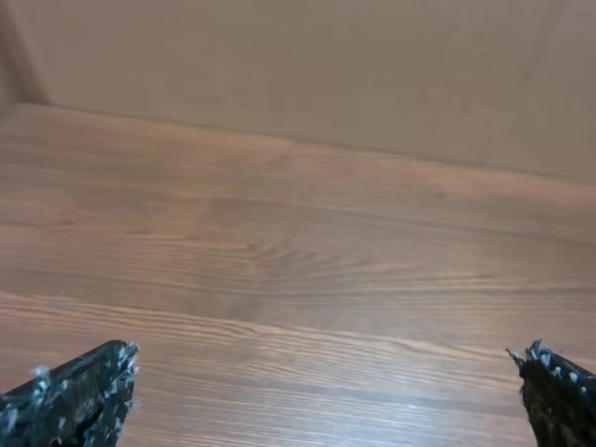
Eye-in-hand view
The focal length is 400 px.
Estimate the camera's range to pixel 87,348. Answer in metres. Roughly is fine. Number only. 0.50
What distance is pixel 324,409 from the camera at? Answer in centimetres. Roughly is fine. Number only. 46
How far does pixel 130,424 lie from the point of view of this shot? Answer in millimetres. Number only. 446
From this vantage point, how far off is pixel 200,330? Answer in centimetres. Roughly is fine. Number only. 52
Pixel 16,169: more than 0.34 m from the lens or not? Yes.
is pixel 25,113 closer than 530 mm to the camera No.
